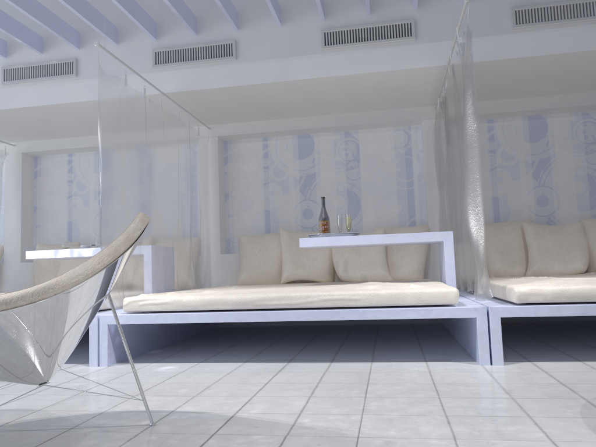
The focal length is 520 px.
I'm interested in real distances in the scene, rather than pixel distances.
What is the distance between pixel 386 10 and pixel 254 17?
1039mm

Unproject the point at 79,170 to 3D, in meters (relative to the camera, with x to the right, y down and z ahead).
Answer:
(-2.39, -0.58, 5.63)

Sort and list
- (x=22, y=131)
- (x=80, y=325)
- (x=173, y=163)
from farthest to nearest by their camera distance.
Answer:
(x=22, y=131) → (x=173, y=163) → (x=80, y=325)

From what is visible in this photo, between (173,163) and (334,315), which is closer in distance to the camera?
(334,315)

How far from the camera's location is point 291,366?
2832 millimetres

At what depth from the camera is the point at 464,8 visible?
9.55ft

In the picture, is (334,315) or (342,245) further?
(342,245)

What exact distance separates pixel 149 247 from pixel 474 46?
2.82m

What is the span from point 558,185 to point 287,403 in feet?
12.5

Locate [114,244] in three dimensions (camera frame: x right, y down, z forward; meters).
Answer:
(-0.59, 0.07, 1.66)

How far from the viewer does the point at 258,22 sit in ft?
13.5

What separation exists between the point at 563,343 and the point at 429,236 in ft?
3.52

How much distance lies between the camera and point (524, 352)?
3003 mm

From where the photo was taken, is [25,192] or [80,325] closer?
[80,325]

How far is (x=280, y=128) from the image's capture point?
506cm

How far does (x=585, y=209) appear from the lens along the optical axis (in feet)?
15.4

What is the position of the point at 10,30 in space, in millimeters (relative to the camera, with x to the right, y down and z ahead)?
(-2266, -1522, 4072)

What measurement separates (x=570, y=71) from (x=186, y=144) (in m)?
3.22

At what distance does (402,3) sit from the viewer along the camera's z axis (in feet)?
12.9

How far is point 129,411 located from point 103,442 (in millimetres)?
368

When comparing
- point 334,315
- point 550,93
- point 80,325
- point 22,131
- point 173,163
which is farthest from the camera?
point 22,131

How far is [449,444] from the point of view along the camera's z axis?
5.00ft

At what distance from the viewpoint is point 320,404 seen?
202 cm
